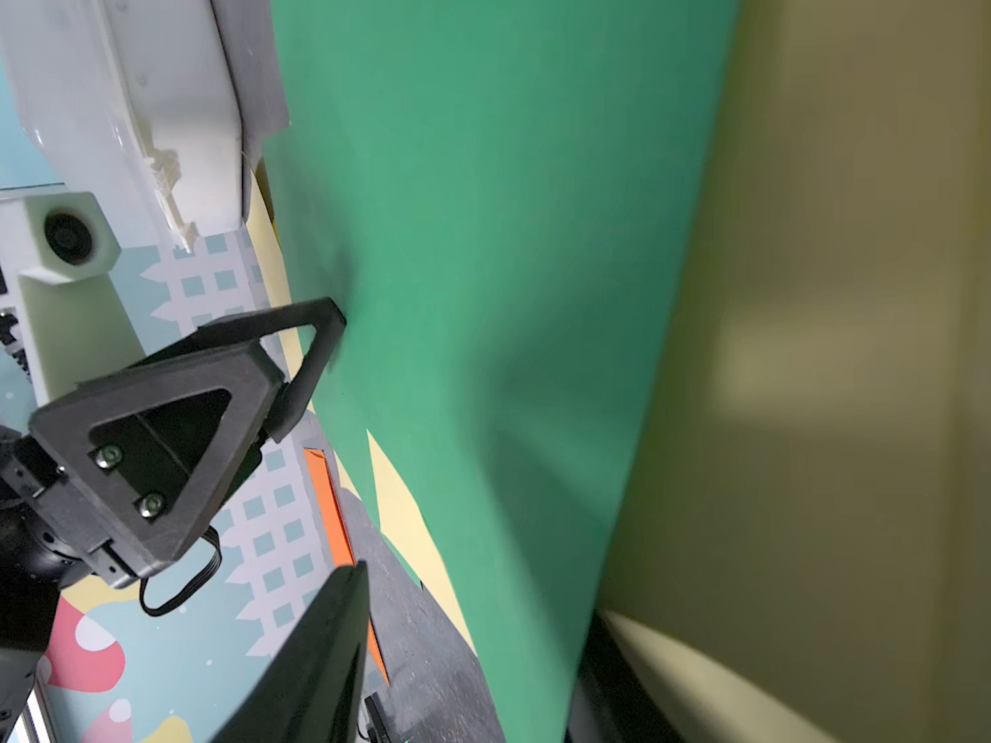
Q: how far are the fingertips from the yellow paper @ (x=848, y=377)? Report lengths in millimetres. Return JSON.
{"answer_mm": 81}

